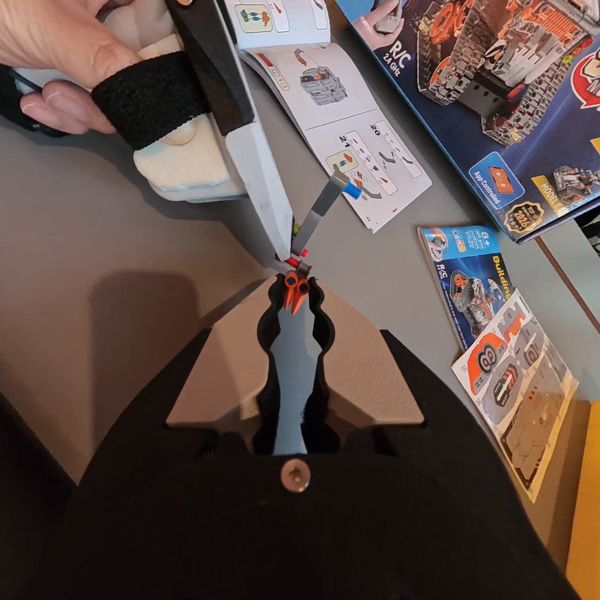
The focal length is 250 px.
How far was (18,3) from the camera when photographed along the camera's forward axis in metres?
0.076

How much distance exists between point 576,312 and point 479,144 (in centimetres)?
28.0

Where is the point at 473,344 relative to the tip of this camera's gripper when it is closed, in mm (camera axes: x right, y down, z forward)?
(161, 54, 78)

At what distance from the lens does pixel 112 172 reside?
143 mm

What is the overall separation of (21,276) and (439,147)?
391 millimetres

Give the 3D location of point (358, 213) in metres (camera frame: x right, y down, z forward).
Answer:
(0.050, -0.074, 0.215)

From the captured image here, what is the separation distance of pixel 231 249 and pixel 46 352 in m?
0.101

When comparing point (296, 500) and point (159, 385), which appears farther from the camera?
point (159, 385)

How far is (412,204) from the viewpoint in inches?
10.00

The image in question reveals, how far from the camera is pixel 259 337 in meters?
0.091

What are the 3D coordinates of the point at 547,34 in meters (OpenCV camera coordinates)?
(0.201, -0.216, 0.204)

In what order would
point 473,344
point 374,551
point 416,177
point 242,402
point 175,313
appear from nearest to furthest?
point 374,551
point 242,402
point 175,313
point 473,344
point 416,177

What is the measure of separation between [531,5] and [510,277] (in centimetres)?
23.8

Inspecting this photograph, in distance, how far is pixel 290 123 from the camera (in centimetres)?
21.3

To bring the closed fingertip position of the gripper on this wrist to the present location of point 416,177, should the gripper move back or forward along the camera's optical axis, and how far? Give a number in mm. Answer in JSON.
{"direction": "forward", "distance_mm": 113}

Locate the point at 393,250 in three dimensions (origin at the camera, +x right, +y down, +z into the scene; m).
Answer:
(0.083, -0.044, 0.224)

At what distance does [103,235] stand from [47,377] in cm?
7.2

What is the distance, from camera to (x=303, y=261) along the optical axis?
0.181 meters

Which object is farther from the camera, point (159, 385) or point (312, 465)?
point (159, 385)

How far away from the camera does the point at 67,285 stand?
12.0cm

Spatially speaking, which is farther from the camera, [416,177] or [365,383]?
[416,177]

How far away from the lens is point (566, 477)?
237 millimetres

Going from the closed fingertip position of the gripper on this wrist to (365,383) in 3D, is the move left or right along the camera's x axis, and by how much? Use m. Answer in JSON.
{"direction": "right", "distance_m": 0.021}

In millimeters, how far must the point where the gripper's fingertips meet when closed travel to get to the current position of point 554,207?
278

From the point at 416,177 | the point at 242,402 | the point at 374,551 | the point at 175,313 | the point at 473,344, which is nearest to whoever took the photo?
the point at 374,551

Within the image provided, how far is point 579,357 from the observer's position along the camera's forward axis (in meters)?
0.314

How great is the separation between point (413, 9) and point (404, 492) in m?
0.366
